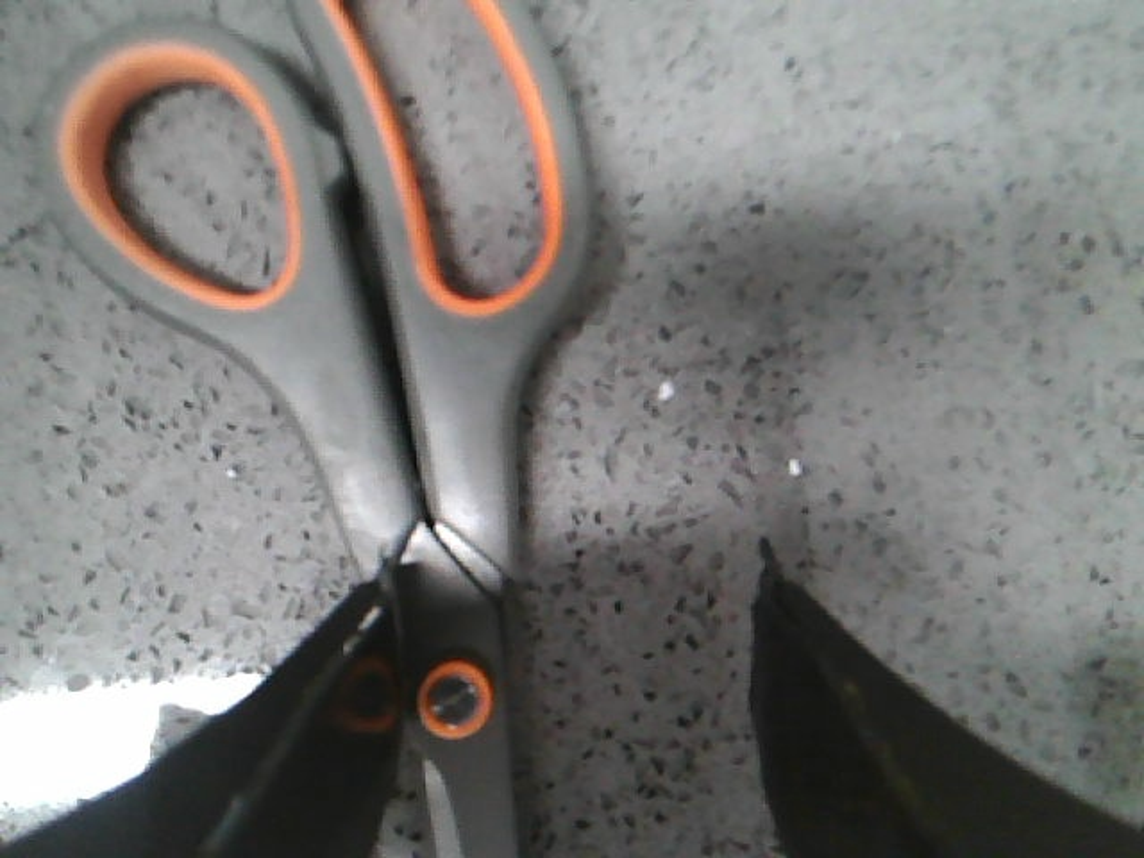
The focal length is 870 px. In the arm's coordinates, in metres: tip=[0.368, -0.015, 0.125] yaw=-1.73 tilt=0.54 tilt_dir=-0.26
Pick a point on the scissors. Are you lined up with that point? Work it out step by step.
Scissors: at (406, 424)
Where the gripper would land: (575, 636)
Error right in the image ≈ -0.025 m
Error up in the image ≈ 0.032 m
Image right, in the arm's axes = (cos(yaw), sin(yaw)) = (cos(-1.73), sin(-1.73)) = (-0.159, -0.987)
Image up, in the arm's axes = (-sin(yaw), cos(yaw)) = (0.987, -0.159)
Move = error right * image right + error up * image up = -0.025 * (-0.159, -0.987) + 0.032 * (0.987, -0.159) = (0.036, 0.020) m
Target = tip + move = (0.368, -0.015) + (0.036, 0.020) = (0.404, 0.005) m
Length of the move = sqrt(0.036^2 + 0.020^2) = 0.041 m
Lined up (within 0.02 m)? 0.041 >= 0.02, so no
